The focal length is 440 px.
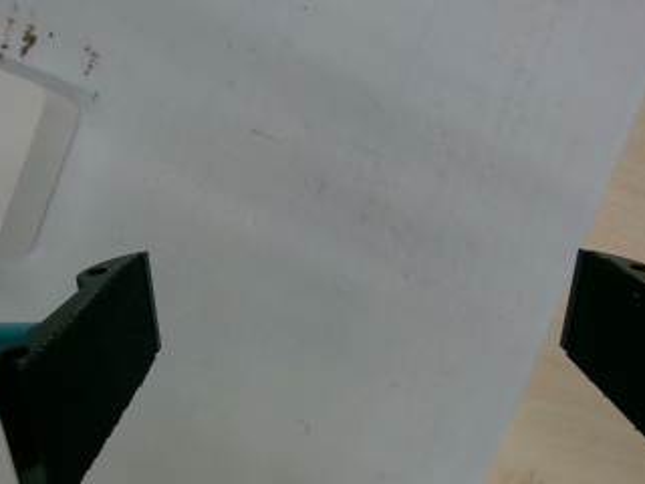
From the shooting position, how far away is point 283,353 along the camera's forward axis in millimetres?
235

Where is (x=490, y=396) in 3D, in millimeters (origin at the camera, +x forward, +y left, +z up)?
(244, -93, -85)

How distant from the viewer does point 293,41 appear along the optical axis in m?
0.228

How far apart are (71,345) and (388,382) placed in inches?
7.87

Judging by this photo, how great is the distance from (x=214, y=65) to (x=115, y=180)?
0.079 m

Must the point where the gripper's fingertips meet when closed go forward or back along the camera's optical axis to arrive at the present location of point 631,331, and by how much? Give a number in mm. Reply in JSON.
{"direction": "back", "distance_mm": 31}

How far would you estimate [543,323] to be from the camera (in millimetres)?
244

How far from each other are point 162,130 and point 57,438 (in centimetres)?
19.3

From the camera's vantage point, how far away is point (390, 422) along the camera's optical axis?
0.241 meters

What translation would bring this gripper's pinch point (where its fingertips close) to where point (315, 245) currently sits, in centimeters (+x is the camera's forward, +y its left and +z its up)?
(12.1, 1.0, 0.5)

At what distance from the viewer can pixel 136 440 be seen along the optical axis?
23.3 cm

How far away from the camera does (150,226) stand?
0.228 metres

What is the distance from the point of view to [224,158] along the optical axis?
229 mm

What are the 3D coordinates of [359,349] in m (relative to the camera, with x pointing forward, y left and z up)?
(0.238, -0.020, -0.058)

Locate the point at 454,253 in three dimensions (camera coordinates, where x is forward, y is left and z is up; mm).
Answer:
(238, -71, -6)

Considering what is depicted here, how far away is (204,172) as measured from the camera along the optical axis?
0.228m

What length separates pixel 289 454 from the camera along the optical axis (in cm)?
23.8

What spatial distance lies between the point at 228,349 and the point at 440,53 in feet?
0.635

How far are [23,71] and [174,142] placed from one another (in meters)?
0.085

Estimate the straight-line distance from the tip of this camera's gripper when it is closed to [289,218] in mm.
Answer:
123

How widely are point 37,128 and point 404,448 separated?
0.805ft

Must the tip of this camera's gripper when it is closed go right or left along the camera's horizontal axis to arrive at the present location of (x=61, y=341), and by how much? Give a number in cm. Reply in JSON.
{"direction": "left", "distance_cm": 4.3}
